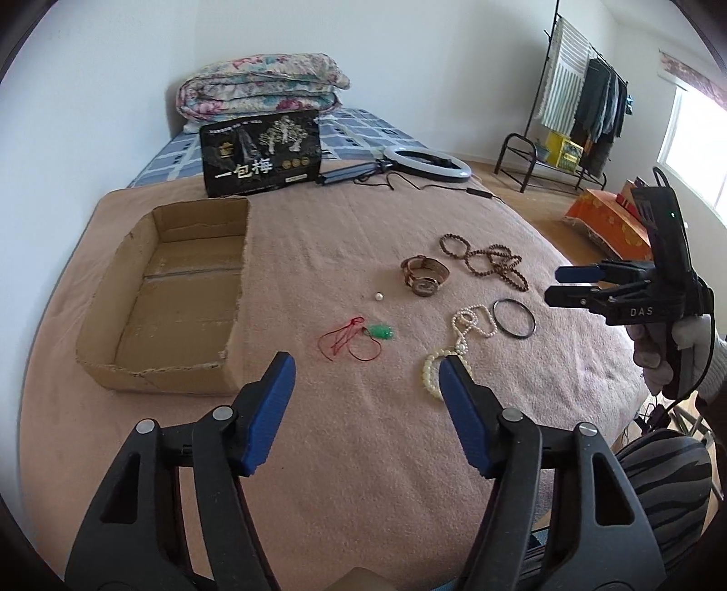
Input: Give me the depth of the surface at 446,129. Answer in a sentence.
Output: I'd estimate 179.7 centimeters.
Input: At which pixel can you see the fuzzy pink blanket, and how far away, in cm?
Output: 364,455, 20.4 centimeters
